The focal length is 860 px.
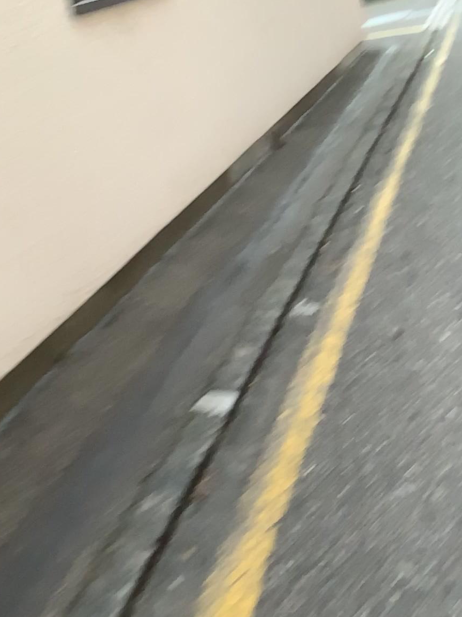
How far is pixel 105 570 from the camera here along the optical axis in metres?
2.00

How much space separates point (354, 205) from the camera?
15.0 feet

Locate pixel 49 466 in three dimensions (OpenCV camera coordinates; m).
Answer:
(-0.53, 0.46, 2.47)

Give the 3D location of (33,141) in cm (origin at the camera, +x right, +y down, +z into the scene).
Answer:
(-69, -58, 305)

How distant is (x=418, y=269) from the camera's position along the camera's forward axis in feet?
11.9

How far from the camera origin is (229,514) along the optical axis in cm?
222

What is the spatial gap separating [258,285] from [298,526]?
1668 mm

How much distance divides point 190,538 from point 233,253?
208 centimetres

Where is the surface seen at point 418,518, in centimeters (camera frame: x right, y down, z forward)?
(46, 51, 207)

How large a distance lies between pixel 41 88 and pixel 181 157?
4.83ft

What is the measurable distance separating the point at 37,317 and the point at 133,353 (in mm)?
368

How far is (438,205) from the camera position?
4393mm

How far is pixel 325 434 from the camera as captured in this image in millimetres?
2510

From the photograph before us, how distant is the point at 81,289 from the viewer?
335 centimetres

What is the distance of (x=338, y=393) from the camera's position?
2723 mm

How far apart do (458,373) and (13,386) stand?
147 cm

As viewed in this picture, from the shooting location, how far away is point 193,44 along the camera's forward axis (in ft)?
15.6
